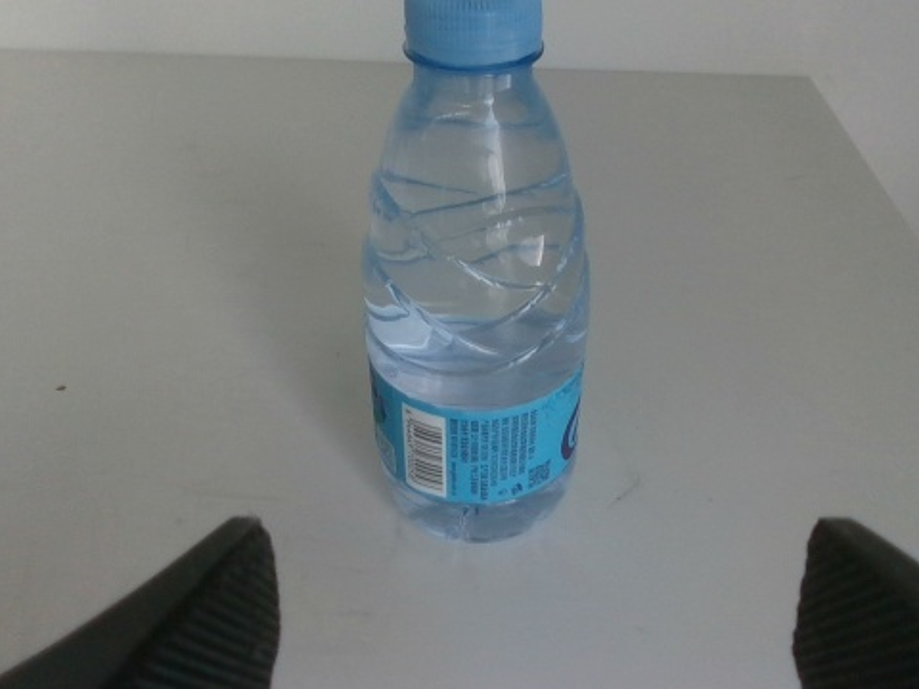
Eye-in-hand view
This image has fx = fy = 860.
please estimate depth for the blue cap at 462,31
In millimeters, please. 190 mm
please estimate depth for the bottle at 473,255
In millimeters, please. 216 mm
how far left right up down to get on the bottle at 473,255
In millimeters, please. 13 mm left, 16 mm up
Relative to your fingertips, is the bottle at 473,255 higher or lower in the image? higher
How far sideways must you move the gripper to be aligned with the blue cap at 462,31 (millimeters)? 15 mm left
